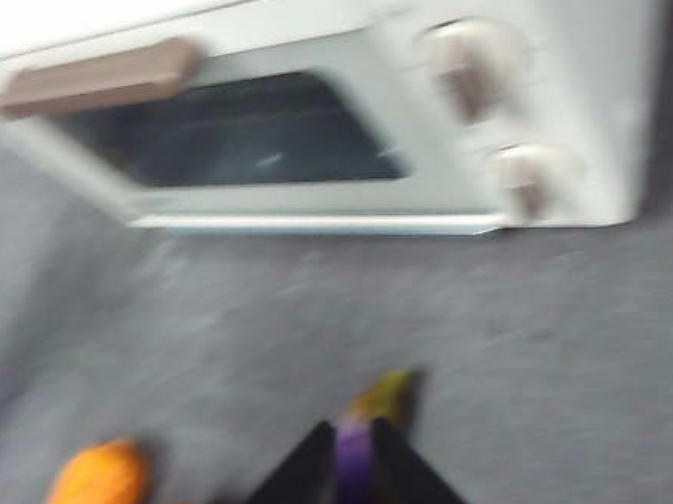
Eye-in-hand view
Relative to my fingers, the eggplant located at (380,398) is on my right.
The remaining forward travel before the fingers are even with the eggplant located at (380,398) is 0.22m.
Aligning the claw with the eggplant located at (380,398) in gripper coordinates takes 0.02m right and 0.12m down.
